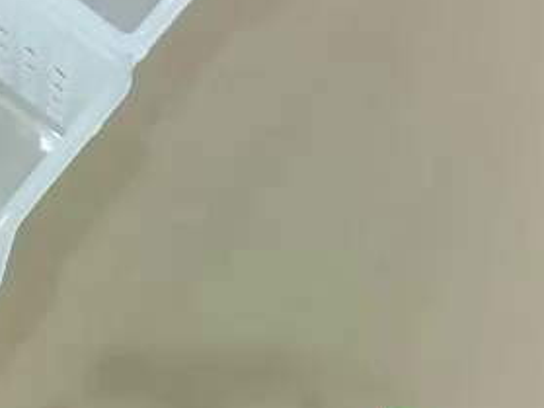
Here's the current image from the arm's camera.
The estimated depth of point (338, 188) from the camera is 287 mm.
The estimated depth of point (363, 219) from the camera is 288 mm.
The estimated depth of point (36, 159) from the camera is 253 mm.
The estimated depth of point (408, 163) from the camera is 299 mm.
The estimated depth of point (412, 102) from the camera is 305 mm.
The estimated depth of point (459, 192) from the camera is 304 mm.
